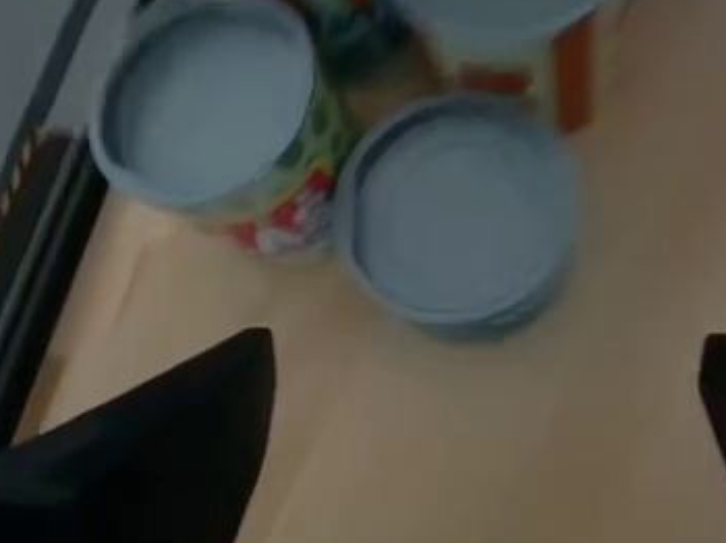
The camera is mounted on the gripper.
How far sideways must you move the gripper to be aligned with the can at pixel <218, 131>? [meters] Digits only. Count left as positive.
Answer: 0.066
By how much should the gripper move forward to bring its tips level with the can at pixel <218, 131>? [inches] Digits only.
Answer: 2.8
